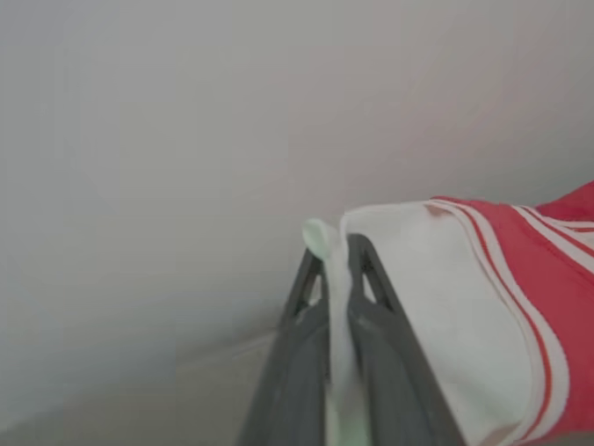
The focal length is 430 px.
- the pale wall seen at (133, 53) camera depth (mm): 284
- the surface at (9, 266) distance to camera (mm): 384
- the surface at (554, 55) distance to camera (mm): 332
- estimated 3D distance, the pale wall seen at (133, 53) to the surface at (311, 76) (mm): 120
- real distance the surface at (9, 266) to the surface at (496, 30) (mm): 439
- camera range to the surface at (311, 76) (mm): 312
- the surface at (271, 46) depth (mm): 293
- the surface at (42, 74) → the surface at (526, 29) length (mm): 350
